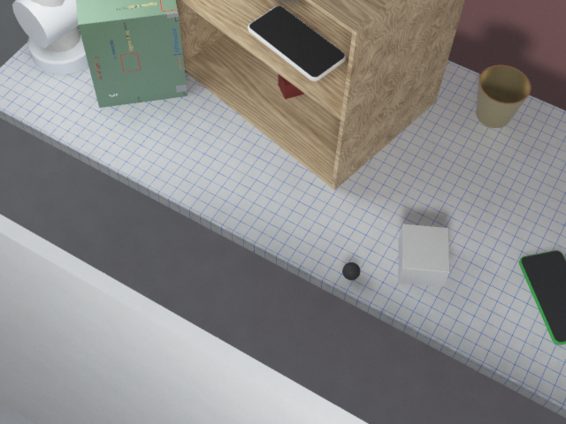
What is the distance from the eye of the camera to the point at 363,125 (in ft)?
4.245

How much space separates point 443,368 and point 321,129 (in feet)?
3.282

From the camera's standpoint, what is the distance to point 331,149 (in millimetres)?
1416

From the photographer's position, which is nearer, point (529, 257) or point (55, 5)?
point (529, 257)

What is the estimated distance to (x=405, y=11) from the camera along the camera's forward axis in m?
1.141

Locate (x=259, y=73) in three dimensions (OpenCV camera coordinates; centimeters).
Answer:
(-4.3, -25.5, 150.6)

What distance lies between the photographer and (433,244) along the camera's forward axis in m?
1.269

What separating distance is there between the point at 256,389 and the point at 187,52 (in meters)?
0.781

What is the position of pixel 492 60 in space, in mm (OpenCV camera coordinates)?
(457, -332, 1783)

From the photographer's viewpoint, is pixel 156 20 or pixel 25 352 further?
pixel 25 352

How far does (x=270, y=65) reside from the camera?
1278mm

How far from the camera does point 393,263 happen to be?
1305 millimetres

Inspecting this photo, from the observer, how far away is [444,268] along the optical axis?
1.246 meters

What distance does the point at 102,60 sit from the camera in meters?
1.364

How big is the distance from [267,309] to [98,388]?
0.945m

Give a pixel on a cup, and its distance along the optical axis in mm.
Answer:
(502,90), 1467 mm

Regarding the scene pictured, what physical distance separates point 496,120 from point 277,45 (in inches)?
16.74

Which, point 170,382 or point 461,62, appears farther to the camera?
point 461,62
